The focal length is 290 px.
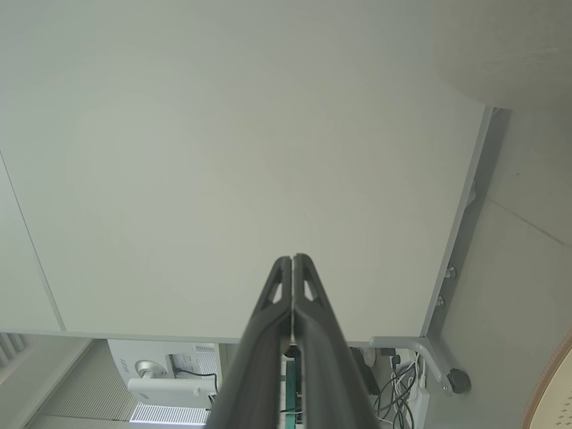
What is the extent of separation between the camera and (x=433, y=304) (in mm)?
843

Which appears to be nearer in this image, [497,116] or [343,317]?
[497,116]

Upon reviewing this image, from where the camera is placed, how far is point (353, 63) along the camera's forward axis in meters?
0.618

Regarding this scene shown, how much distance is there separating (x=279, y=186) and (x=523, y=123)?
0.534 metres

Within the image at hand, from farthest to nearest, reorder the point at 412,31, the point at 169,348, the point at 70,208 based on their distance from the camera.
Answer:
the point at 169,348 > the point at 70,208 > the point at 412,31

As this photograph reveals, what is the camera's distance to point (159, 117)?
65.7cm

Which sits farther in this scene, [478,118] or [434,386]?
[434,386]

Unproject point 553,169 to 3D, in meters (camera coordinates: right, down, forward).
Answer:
(0.484, -0.081, 0.511)

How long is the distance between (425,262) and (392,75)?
0.484 m

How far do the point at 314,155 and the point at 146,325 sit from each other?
2.269ft

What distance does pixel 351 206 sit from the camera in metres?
0.737

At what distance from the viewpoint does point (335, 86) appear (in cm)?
63.5

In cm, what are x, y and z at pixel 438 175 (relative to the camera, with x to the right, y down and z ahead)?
(37.0, -9.5, 70.6)

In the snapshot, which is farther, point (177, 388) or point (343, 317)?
point (177, 388)

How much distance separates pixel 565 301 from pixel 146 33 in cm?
92.9

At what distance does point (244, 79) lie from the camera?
63.2 centimetres

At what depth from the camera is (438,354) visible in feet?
2.706

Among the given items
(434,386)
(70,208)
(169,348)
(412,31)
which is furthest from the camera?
(169,348)

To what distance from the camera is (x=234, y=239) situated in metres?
0.770

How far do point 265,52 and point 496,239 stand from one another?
2.166 ft

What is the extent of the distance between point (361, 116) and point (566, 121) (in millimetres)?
363

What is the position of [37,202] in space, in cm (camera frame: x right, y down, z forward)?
(-61.3, -3.0, 72.1)

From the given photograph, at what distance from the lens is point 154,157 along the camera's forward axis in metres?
0.688
